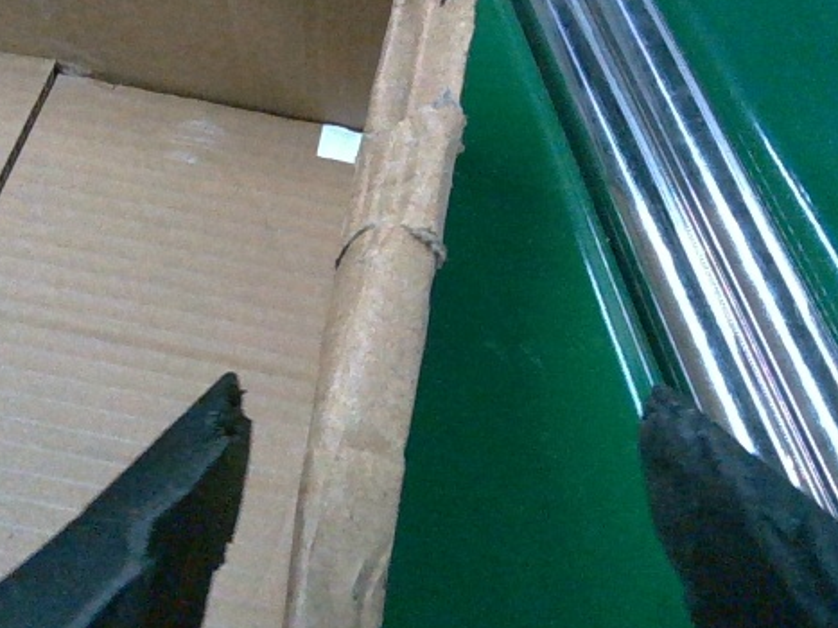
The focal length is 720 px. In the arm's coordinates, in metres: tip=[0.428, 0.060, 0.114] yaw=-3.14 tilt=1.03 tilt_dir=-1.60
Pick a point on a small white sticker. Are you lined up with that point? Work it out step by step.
Small white sticker: at (338, 146)
Where the gripper would land if lowered vertically: (380, 532)
Gap right in the picture ≈ -0.021 m
Gap up in the picture ≈ 0.152 m
Picture right, in the arm's axes = (cos(yaw), sin(yaw)) = (cos(-3.14), sin(-3.14)) = (-1.000, -0.002)
Picture up, in the arm's axes = (-sin(yaw), cos(yaw)) = (0.002, -1.000)
Move = gap right × picture right + gap up × picture up = -0.021 × (-1.000, -0.002) + 0.152 × (0.002, -1.000) = (0.021, -0.152) m
New position = tip + move = (0.428, 0.060) + (0.021, -0.152) = (0.449, -0.092) m
Length of the move = √(0.021² + (-0.152)²) = 0.153 m
Lined up (within 0.02 m)? 0.153 ≥ 0.02, so no
